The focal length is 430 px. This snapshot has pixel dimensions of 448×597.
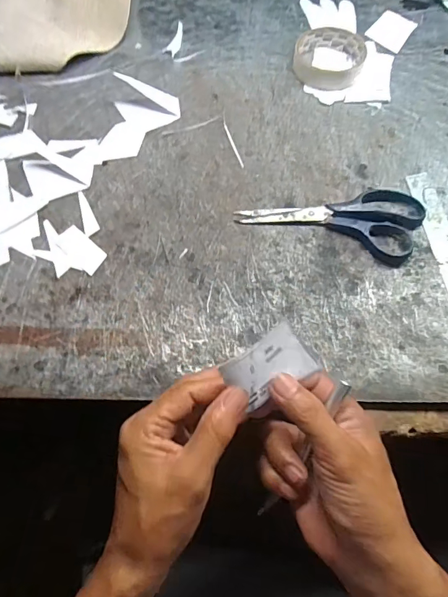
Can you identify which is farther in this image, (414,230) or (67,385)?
(414,230)

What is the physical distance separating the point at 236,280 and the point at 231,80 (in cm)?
26.5

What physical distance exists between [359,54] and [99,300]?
1.376 feet

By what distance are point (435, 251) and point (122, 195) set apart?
31.0 cm

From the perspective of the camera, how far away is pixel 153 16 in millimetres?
553

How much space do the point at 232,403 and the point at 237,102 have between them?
0.366 metres

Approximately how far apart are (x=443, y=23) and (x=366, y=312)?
1.451ft

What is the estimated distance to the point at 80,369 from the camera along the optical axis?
352mm

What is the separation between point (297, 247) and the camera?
16.17 inches

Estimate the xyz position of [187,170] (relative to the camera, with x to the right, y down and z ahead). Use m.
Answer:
(-0.038, -0.133, 0.448)

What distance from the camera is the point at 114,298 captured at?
1.257 ft

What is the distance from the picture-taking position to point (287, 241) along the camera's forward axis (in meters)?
0.414

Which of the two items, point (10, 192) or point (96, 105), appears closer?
point (10, 192)

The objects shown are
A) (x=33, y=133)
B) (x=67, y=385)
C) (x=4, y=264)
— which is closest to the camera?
(x=67, y=385)

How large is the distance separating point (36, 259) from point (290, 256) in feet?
0.773

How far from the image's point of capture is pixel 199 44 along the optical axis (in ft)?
1.749

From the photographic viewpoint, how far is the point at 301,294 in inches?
15.29

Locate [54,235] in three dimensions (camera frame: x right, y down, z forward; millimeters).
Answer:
(-161, -59, 408)

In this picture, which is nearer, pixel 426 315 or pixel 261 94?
pixel 426 315

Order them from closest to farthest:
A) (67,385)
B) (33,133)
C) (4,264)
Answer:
(67,385)
(4,264)
(33,133)

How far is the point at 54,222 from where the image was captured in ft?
1.355

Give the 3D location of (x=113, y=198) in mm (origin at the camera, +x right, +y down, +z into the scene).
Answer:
(-110, -100, 430)

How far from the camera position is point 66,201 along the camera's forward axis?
427 millimetres
